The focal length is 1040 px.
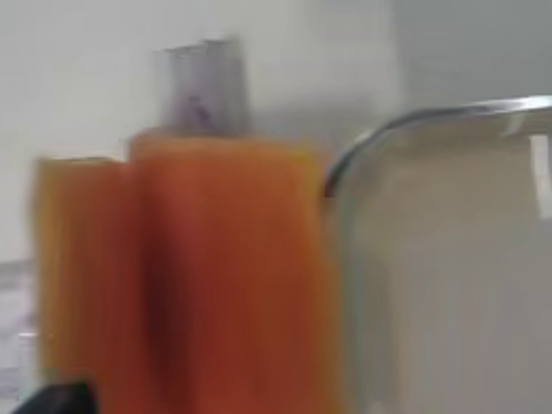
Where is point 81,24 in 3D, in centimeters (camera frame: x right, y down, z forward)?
(-4.9, -4.6, 26.5)

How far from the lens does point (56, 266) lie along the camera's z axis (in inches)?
7.06

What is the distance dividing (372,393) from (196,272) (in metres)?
0.076

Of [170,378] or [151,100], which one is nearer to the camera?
[170,378]

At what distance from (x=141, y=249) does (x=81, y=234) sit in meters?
0.044

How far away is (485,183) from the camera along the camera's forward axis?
0.269 metres

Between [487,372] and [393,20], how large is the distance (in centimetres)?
9.6

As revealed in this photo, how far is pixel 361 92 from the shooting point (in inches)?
10.50

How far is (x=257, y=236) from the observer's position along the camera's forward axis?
0.199 metres

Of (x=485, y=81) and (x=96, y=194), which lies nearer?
(x=96, y=194)

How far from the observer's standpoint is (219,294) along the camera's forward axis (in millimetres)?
214

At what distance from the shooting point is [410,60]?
0.266 m

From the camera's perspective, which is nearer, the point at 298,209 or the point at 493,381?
the point at 298,209

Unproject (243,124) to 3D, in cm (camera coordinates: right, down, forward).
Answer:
(-0.8, -2.1, 26.8)

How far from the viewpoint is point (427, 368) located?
27.5 cm

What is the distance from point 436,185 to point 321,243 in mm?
93

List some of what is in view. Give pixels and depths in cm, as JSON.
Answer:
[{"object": "thin orange cheese slices", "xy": [211, 361], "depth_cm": 22.2}]

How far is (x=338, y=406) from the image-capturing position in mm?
192
